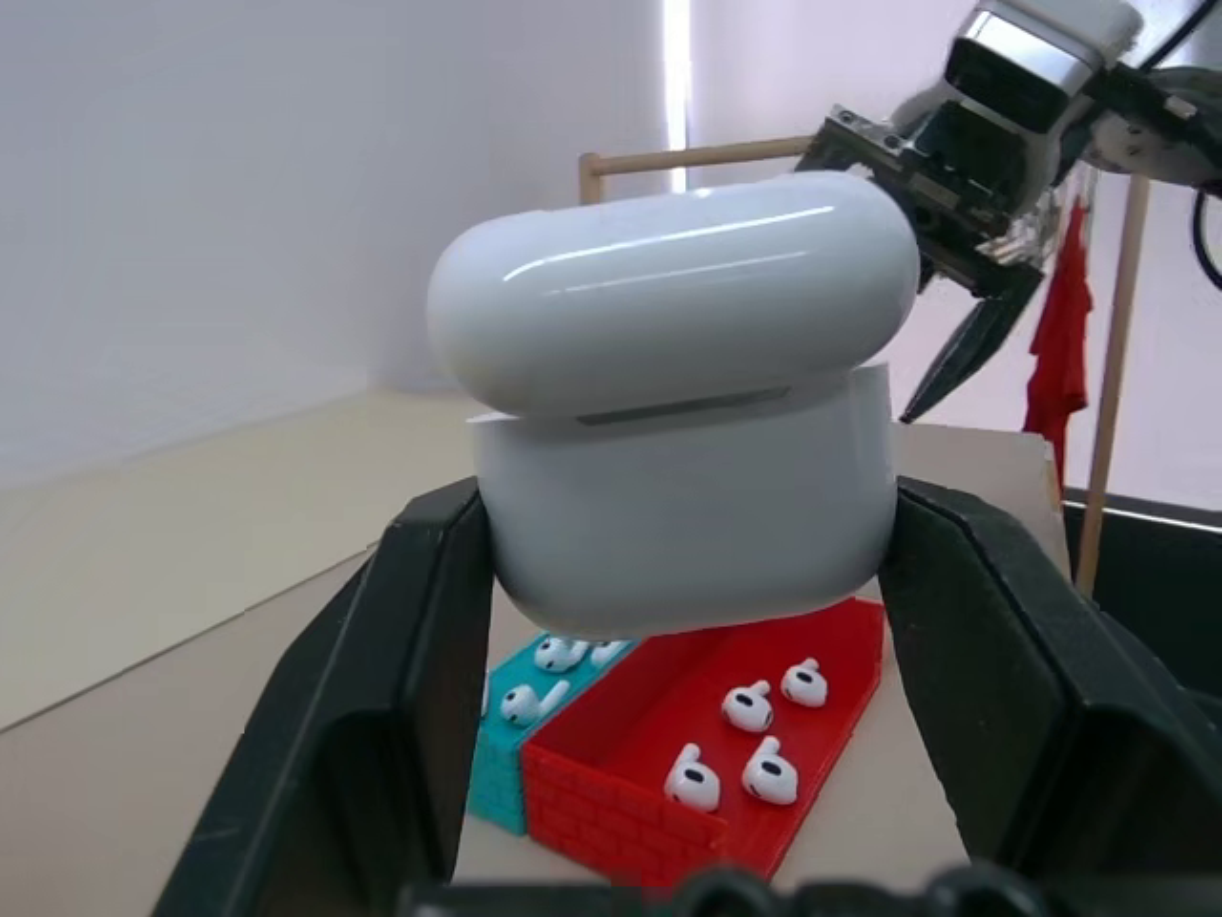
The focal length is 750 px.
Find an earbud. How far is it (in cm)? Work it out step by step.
Position in the image: (694, 784)
Edge pixels: (673, 767), (718, 787)
Size in pixels = sqrt((718 - 673)^2 + (787 - 767)^2) = 49 px
True size ≈ 1.5 cm
Depth = focal length * true size / size in pixels = 750 * 1.5 / 49 = 23.0 cm
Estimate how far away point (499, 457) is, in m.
0.086
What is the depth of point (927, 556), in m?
0.083
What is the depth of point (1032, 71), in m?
0.216
